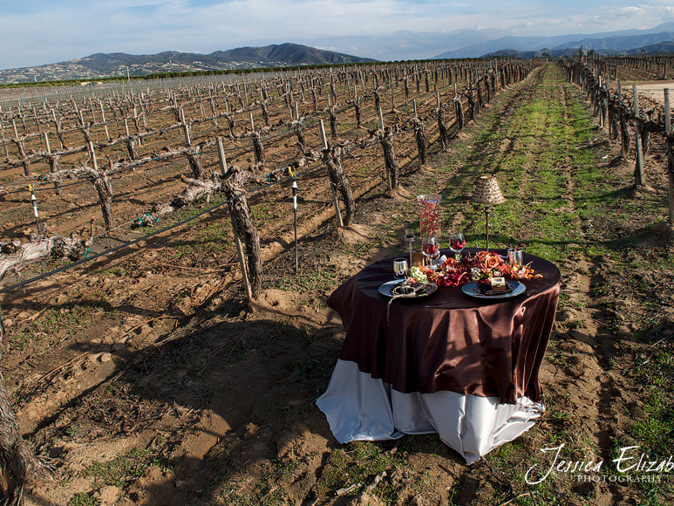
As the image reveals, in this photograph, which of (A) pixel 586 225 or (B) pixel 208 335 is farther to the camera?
(A) pixel 586 225

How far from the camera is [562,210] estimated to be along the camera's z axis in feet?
32.3

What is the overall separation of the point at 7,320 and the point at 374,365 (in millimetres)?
6522

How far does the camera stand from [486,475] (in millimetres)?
3687

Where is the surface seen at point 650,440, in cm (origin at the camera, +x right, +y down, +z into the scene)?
(254, 152, 390)

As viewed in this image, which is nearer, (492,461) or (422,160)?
(492,461)

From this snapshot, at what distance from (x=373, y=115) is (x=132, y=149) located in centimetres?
1477

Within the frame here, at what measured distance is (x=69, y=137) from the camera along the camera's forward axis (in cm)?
2857

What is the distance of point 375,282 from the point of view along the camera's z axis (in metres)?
4.53

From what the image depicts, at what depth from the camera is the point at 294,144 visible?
2022 centimetres

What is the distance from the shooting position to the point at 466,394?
12.5 ft

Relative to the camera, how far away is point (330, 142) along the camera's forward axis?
64.3ft

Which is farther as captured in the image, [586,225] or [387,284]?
[586,225]

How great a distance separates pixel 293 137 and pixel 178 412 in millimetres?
18421

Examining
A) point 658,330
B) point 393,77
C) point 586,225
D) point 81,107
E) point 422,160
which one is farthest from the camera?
point 393,77

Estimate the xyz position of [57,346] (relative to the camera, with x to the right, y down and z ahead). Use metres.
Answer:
(-4.04, 1.35, 6.87)

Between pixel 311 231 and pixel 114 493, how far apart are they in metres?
7.23

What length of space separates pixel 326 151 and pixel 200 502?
7.32 metres

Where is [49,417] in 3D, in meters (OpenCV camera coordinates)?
(-3.21, 1.83, 5.30)

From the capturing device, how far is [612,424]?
4.15 m

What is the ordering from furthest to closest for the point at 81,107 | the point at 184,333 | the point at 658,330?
the point at 81,107, the point at 184,333, the point at 658,330

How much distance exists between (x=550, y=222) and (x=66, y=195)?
14042 millimetres

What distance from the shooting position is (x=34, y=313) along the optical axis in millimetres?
7748
